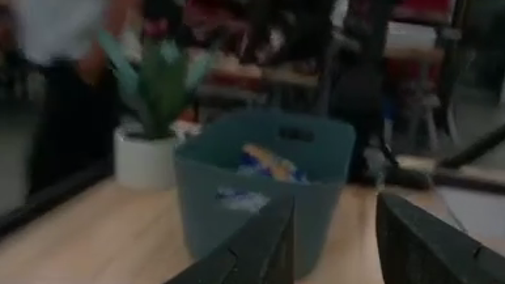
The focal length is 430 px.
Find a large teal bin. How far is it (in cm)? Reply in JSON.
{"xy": [310, 139], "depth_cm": 66.4}
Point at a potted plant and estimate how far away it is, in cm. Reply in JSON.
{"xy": [160, 80], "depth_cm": 59.0}
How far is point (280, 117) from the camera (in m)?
0.676
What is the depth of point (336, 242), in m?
0.539
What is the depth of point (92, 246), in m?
0.468
